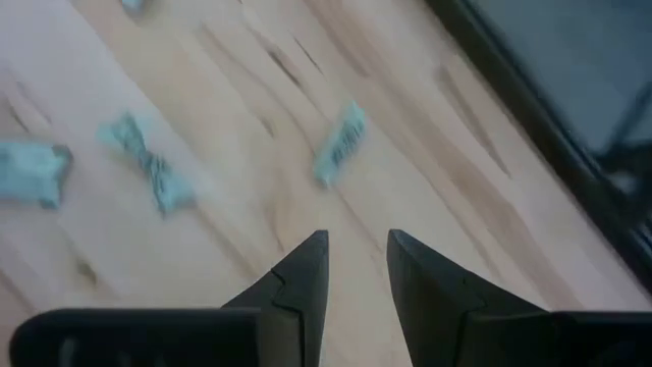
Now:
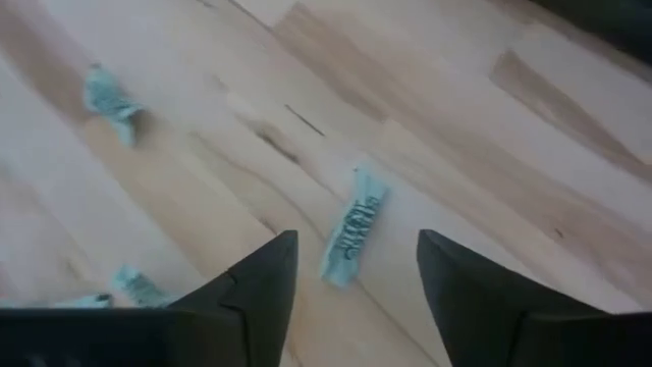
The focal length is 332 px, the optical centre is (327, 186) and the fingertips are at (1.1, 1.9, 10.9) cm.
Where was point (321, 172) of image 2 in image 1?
[317, 98]
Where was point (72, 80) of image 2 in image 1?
out of view
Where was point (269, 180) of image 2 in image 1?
[272, 91]
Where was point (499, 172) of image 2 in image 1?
[431, 137]
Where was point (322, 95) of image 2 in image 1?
[325, 42]
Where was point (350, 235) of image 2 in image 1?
[343, 150]
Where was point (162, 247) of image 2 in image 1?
[153, 117]
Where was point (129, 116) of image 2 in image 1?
out of view
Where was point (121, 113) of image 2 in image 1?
out of view
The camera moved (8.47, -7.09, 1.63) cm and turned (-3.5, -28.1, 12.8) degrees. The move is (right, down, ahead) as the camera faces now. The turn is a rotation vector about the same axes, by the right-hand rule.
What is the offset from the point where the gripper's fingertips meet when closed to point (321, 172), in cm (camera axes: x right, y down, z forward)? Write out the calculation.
Match in image 1: (317, 98)
Lens distortion: small
Corrected for the turn = (317, 98) rotated by (3.5, 28.1, -12.8) degrees = (466, 51)
Shift in x = 466 - 321 = 145 px
Pixels from centre = 466 - 327 = 139 px
Depth = (focal length * move right - pixels from centre * move ahead) / shift = (332 * 8.47 - 139 * 1.63) / 145 = (2812.04 - 226.57) / 145 = 2585.47 / 145 = 17.8 cm
Right of the camera = (x - centre x) * depth / focal length = (321 - 327) * 17.8 / 332 = -0.3 cm
Down from the camera = (y - centre y) * depth / focal length = (172 - 186) * 17.8 / 332 = -0.8 cm
Offset = (right, down, depth) - fingertips = (-0.3, -0.8, 17.8) - (1.1, 1.9, 10.9) = (-1.4, -2.7, 6.9) cm
Between the fingers? no
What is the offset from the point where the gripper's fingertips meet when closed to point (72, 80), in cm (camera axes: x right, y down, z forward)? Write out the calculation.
Match in image 1: out of view, so can't triangulate
Depth by eye: about 22.1 cm
Right of the camera: about -17.2 cm
Down from the camera: about -7.2 cm
Offset = (right, down, depth) - fingertips = (-17.2, -7.2, 22.1) - (1.1, 1.9, 10.9) = (-18.3, -9.1, 11.2) cm
Between the fingers? no
